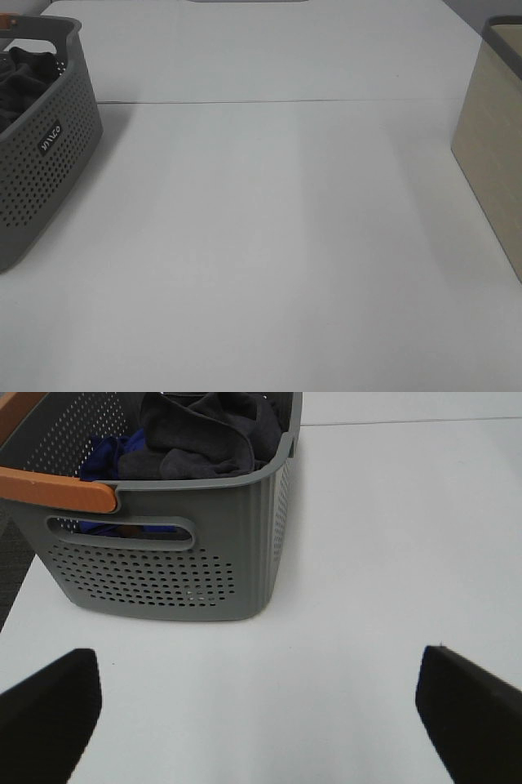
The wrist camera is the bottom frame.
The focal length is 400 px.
The perforated grey basket at (x=163, y=580) left of the gripper?
=> Yes.
Where is the towel at (x=208, y=433) vertically relative to where my hand is pointing, in the wrist camera image? Say it as you would aloud.
=> Up by five centimetres.
How much left-right adjustment before the fingers are lined up with the towel at (x=208, y=433)? Say it as you would aloud.
=> Left by five centimetres.
Q: fingertip offset to the orange handle at (x=57, y=493) in gripper frame? Say it as you would aloud.
=> Left by fourteen centimetres; up by two centimetres; forward by nineteen centimetres.
What forward distance along the gripper's axis separates the fingertips from the perforated grey basket at (x=163, y=580)? Say it as you would aloud.
=> Twenty-five centimetres.
